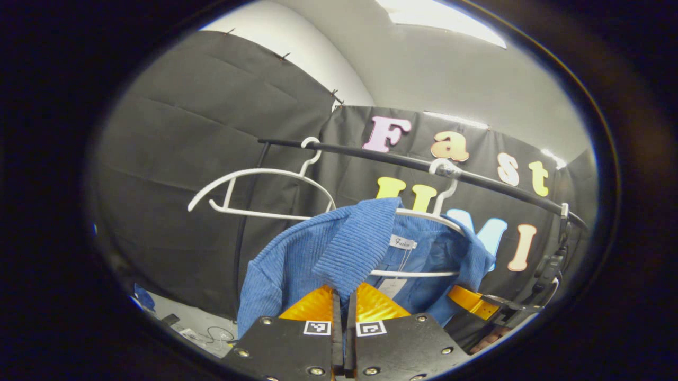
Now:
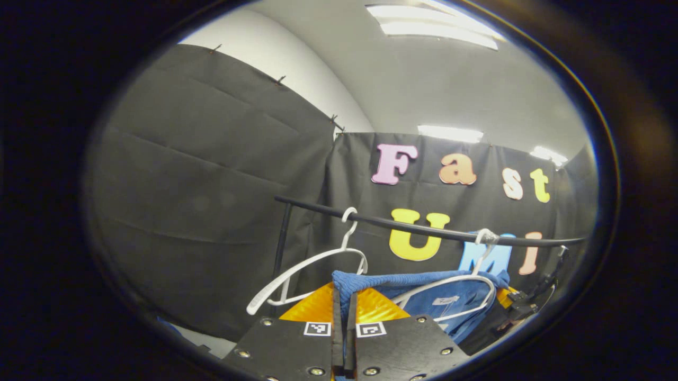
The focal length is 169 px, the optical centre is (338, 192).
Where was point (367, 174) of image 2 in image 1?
[358, 143]
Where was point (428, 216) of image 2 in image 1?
[414, 187]
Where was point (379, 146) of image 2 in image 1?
[374, 118]
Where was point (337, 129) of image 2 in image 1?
[336, 102]
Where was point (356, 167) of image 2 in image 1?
[349, 136]
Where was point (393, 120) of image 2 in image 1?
[398, 103]
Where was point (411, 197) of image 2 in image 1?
[399, 167]
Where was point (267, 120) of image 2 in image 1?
[267, 88]
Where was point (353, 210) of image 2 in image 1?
[314, 141]
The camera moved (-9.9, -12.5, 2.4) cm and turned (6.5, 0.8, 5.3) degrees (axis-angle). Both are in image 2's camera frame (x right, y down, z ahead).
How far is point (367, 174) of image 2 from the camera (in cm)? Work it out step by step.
Same point in image 1: (358, 143)
Lens distortion: too large to triangulate
Depth by eye ≈ 111.8 cm
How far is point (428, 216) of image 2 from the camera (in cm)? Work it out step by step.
Same point in image 1: (414, 187)
Lens distortion: too large to triangulate
Depth by eye ≈ 85.0 cm
